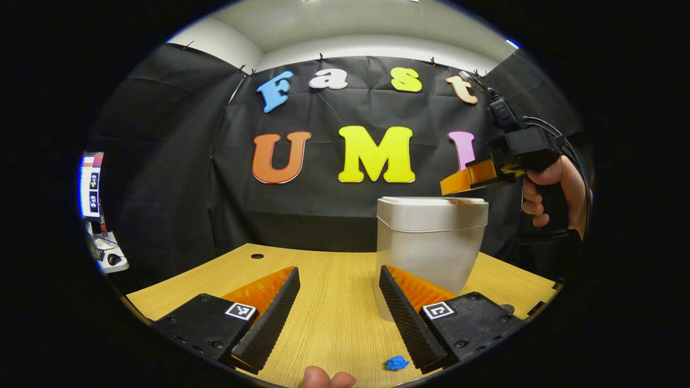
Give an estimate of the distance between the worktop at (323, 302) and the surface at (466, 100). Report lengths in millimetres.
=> 1206 millimeters
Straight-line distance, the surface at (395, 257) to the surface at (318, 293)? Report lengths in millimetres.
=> 260 millimeters
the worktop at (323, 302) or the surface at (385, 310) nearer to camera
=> the surface at (385, 310)
